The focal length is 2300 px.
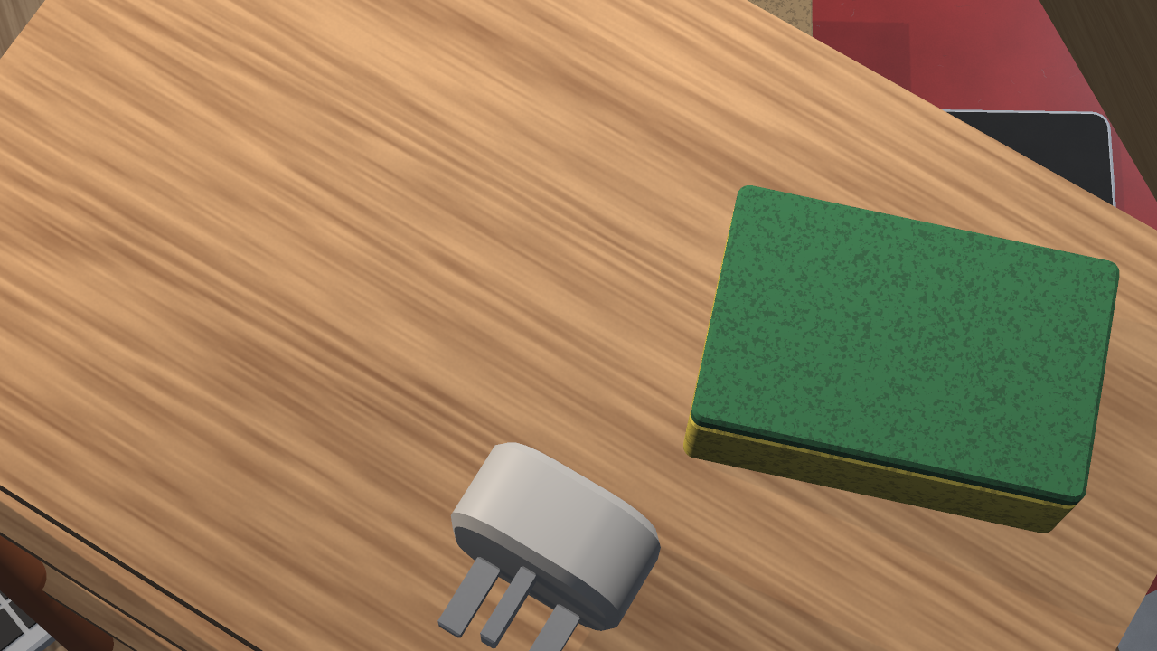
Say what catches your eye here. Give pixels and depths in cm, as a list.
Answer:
- charger (547,548): 51.6 cm

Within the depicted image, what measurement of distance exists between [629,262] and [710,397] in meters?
0.061

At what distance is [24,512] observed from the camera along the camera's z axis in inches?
27.78

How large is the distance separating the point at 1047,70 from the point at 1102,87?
694 millimetres

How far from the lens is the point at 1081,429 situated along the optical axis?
534 millimetres

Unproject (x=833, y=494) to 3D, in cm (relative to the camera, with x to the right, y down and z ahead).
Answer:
(6.3, 4.1, 56.6)

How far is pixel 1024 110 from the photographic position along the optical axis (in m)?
1.227

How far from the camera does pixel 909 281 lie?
0.545 metres

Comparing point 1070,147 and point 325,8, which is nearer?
point 325,8

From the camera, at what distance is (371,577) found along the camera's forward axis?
55.7cm

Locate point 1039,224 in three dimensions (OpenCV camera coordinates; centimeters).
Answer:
(11.8, -2.6, 58.8)

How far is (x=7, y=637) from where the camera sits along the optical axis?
1121mm

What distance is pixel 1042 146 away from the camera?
3.998 feet

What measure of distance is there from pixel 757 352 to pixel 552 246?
0.235 feet

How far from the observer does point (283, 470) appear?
1.853 ft

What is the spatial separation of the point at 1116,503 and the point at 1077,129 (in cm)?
68.5

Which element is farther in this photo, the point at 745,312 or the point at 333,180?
the point at 333,180

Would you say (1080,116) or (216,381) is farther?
(1080,116)
